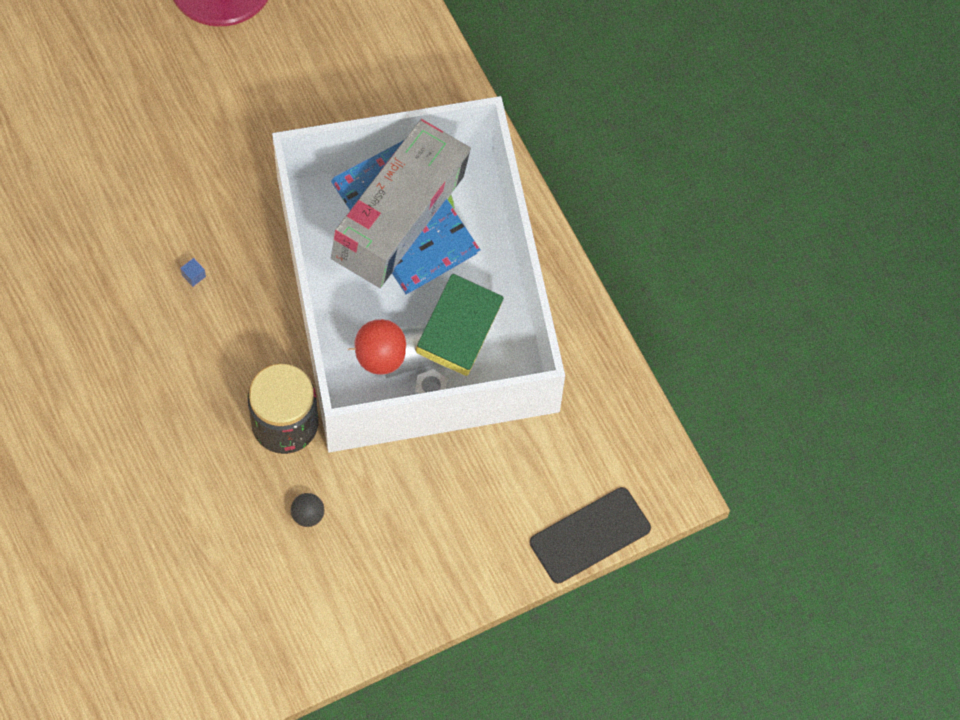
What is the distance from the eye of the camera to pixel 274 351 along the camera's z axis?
319.2 centimetres

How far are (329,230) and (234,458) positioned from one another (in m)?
0.340

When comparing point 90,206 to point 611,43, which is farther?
point 611,43

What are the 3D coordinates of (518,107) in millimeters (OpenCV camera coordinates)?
(68, -444, 4354)

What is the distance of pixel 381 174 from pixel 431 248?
117mm

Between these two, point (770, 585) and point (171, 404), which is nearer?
point (171, 404)

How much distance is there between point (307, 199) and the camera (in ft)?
10.749

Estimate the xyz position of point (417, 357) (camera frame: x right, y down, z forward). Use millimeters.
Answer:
(-79, -3, 3136)

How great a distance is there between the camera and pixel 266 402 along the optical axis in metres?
3.049

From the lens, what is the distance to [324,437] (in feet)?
10.325

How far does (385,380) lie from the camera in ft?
10.423

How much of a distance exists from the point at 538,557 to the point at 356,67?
0.741 metres

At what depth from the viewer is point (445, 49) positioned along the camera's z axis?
337.5 cm

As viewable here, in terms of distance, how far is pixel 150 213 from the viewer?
326.6 cm

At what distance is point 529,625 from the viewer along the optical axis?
3.980 m

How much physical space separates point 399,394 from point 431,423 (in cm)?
7.6
